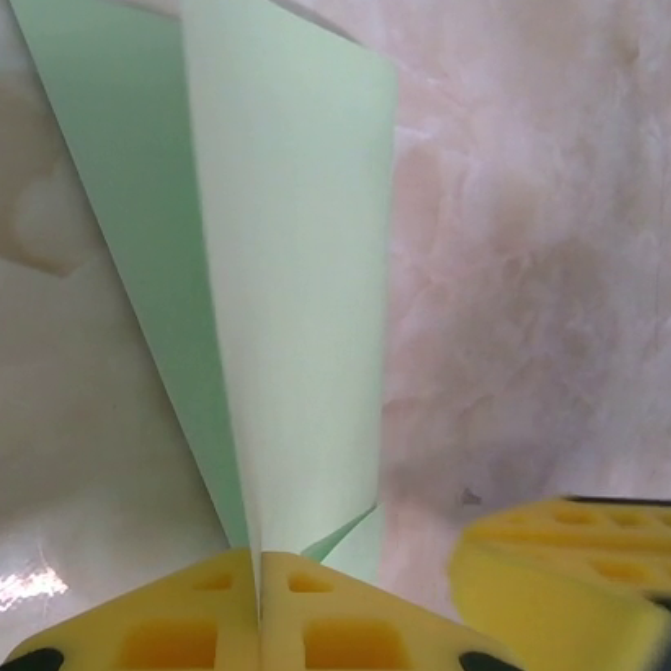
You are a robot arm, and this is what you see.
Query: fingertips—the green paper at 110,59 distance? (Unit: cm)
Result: 8.3 cm
